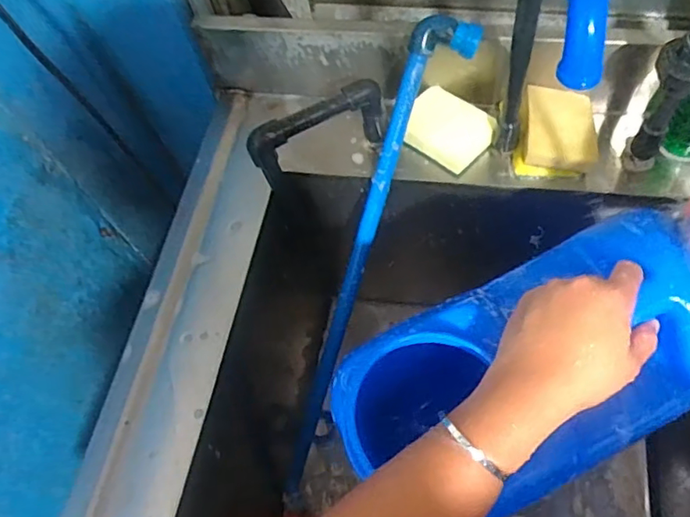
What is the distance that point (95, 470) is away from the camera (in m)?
0.54

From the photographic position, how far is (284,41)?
0.65 m

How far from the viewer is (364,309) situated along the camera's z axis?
95.7cm

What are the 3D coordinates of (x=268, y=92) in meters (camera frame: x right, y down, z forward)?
(-0.097, -0.217, 0.747)

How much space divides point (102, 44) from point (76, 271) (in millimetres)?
299

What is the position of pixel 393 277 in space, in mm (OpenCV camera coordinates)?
(88, 33, 971)

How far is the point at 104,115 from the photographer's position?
0.80 meters

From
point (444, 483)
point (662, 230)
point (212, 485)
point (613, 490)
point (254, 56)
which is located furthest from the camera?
point (613, 490)

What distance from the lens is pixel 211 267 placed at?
0.63 m

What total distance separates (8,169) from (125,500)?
0.39 meters

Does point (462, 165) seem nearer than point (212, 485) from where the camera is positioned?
No

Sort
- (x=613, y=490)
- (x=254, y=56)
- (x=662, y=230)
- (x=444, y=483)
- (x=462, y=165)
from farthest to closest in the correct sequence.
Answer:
(x=613, y=490), (x=254, y=56), (x=462, y=165), (x=662, y=230), (x=444, y=483)

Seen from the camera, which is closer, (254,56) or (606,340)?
(606,340)

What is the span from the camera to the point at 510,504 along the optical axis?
371 millimetres

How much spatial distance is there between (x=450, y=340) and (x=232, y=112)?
46.2 cm

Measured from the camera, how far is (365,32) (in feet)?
2.03

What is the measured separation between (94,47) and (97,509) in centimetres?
55.9

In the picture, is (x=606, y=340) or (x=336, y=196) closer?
(x=606, y=340)

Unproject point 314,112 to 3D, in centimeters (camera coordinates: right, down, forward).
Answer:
(-2.9, -15.3, 59.3)

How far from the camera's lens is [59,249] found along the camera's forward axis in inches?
29.32

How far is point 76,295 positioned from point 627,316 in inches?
27.18

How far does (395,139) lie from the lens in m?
0.61

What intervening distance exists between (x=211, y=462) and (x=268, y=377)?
25.2cm
